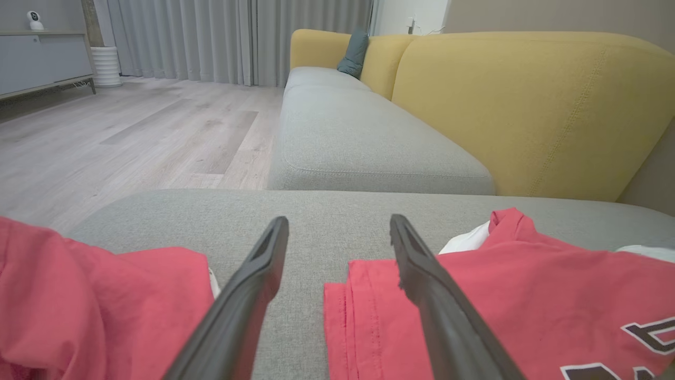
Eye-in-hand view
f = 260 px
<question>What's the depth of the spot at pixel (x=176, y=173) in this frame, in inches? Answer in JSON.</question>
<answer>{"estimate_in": 44.7}</answer>
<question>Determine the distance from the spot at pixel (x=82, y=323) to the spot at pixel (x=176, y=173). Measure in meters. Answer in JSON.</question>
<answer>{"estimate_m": 1.177}</answer>
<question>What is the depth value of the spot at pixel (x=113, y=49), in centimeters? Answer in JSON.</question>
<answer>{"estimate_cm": 235.6}</answer>
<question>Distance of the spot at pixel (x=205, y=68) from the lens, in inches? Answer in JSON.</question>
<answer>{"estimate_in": 124.4}</answer>
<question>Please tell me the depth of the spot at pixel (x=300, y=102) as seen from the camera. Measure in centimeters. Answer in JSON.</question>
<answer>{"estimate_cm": 102.0}</answer>
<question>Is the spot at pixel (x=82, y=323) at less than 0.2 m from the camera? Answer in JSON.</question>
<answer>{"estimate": true}</answer>
